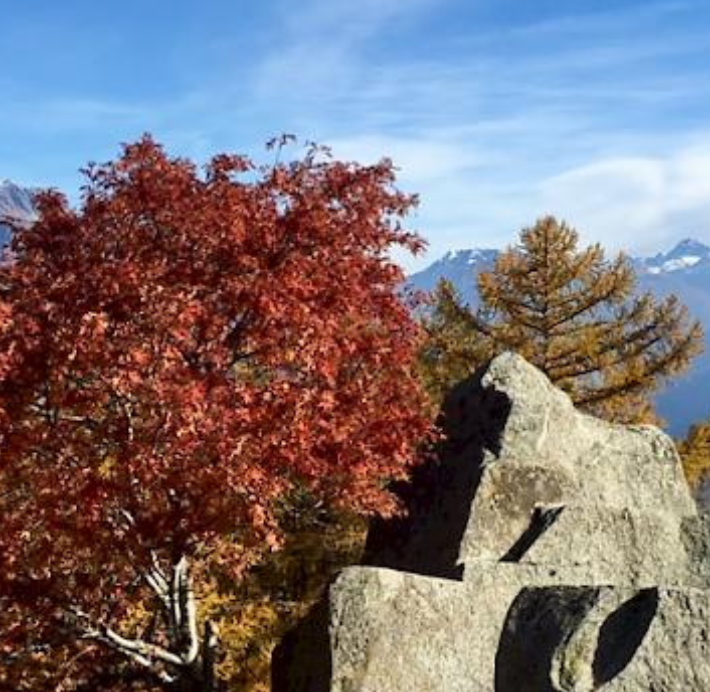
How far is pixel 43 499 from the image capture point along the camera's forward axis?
11876 mm

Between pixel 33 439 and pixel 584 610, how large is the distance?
7047mm

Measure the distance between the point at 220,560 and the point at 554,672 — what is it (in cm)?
453

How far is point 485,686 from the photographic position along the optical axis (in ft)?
51.7

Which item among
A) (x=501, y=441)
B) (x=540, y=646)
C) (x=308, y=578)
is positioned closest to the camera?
(x=540, y=646)

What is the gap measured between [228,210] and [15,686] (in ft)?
24.5

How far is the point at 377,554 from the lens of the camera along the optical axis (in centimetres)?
2033

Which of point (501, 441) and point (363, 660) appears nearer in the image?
point (363, 660)

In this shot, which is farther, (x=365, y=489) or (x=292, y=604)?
(x=292, y=604)

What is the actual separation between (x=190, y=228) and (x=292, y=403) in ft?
7.98

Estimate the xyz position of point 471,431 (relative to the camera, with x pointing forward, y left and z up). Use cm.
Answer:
(2003, -215, -157)

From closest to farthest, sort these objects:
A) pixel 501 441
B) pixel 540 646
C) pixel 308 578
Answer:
pixel 540 646
pixel 501 441
pixel 308 578

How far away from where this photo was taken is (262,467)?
40.1ft

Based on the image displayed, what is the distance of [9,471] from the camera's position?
39.7 ft

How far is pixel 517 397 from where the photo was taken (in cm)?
1995

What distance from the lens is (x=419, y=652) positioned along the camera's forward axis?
1566 cm

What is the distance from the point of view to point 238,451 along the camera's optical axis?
11.7m

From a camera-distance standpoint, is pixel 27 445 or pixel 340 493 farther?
pixel 340 493

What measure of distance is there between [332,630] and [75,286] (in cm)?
649

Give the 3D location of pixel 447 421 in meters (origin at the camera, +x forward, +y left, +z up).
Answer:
(20.56, -1.75, -1.43)

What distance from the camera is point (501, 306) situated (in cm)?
3206

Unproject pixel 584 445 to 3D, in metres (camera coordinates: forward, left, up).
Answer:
(20.34, -4.28, -1.85)

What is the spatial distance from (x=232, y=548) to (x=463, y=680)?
4.14 meters
